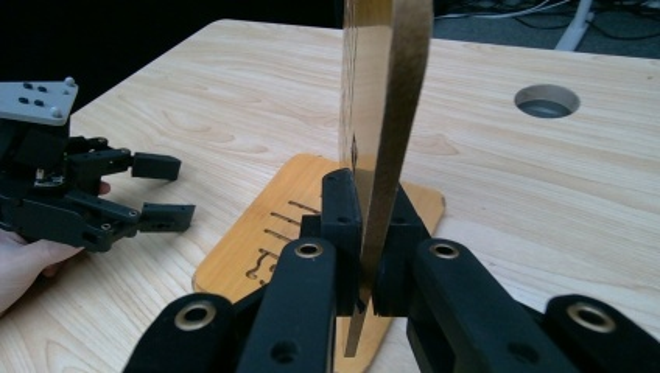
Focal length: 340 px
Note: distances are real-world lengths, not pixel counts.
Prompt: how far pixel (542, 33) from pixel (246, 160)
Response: 65.9 inches.

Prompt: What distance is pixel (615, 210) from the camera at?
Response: 8.5 inches.

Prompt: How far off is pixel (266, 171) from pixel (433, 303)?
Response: 10.3 inches.

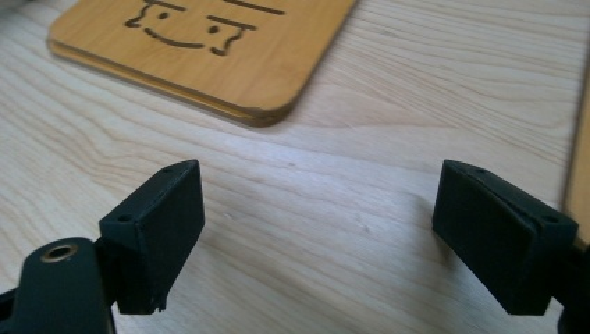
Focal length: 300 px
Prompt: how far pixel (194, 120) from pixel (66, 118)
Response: 2.4 inches.

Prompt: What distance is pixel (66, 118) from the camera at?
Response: 5.3 inches.

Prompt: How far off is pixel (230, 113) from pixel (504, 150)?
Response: 4.3 inches.

